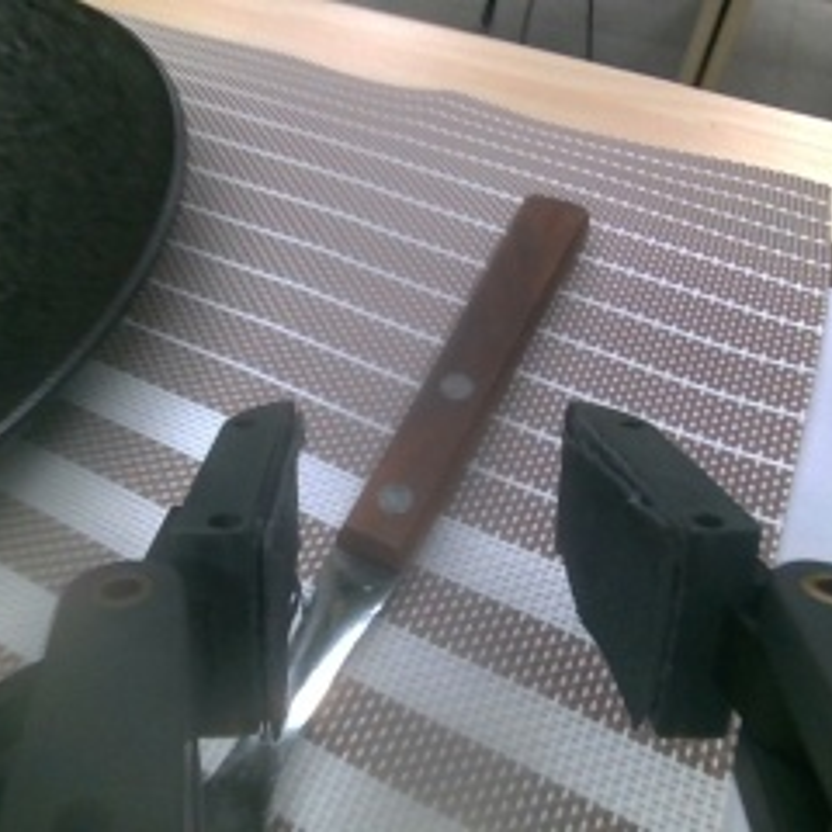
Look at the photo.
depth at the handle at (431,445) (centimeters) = 13.6
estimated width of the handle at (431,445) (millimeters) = 13
